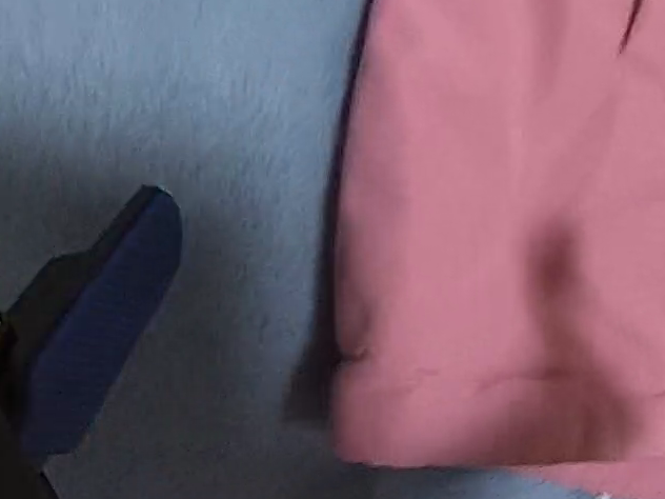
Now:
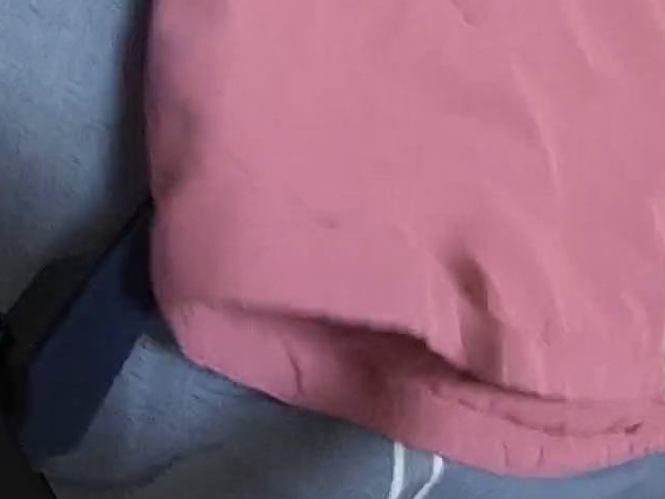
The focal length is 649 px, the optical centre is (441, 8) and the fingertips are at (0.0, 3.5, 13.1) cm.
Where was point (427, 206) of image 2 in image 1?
[623, 300]
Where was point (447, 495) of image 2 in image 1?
out of view
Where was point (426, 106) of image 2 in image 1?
[632, 198]
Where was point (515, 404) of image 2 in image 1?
out of view
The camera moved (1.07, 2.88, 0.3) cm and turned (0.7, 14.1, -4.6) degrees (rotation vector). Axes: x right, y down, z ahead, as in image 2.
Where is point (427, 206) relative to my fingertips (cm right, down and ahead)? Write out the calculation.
Match in image 1: (623, 300)
Lens distortion: too large to triangulate
Estimated depth ≈ 16.2 cm
Right of the camera ≈ -0.4 cm
Down from the camera ≈ 5.1 cm
From the fingertips = (right, down, depth) - fingertips = (-0.4, 5.1, 16.2) - (0.0, 3.5, 13.1) = (-0.4, 1.6, 3.1) cm
Is that point where the fingertips would close? no
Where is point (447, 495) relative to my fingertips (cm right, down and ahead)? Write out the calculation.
Match in image 1: out of view, so can't triangulate
Estimated depth ≈ 15.4 cm
Right of the camera ≈ 0.2 cm
Down from the camera ≈ 14.6 cm
From the fingertips = (right, down, depth) - fingertips = (0.2, 14.6, 15.4) - (0.0, 3.5, 13.1) = (0.2, 11.1, 2.3) cm
Is that point where the fingertips would close? no
